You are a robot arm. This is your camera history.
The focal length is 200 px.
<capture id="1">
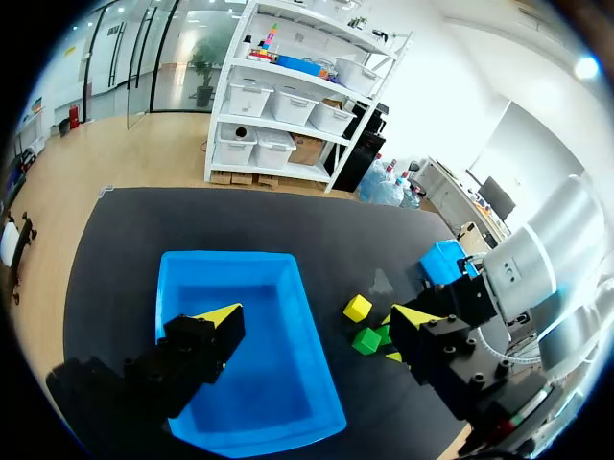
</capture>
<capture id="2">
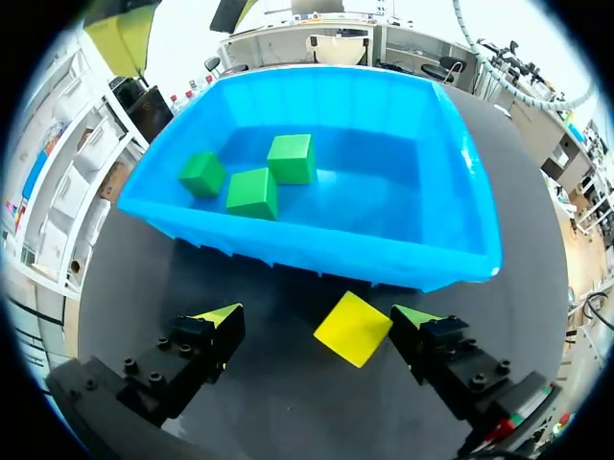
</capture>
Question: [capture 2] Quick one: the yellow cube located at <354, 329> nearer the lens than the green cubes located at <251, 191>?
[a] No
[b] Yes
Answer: b

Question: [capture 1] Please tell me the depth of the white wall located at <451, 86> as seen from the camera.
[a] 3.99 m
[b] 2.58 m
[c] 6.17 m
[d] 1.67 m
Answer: d

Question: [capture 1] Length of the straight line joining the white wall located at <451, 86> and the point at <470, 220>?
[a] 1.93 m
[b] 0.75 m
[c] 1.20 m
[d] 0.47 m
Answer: a

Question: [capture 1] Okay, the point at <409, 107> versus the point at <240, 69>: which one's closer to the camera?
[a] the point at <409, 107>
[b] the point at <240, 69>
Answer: b

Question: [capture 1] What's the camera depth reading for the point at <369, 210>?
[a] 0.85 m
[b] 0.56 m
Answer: b

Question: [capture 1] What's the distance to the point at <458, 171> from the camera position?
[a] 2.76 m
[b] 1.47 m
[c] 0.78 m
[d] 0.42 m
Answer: a

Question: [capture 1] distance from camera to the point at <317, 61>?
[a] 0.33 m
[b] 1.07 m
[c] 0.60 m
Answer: b

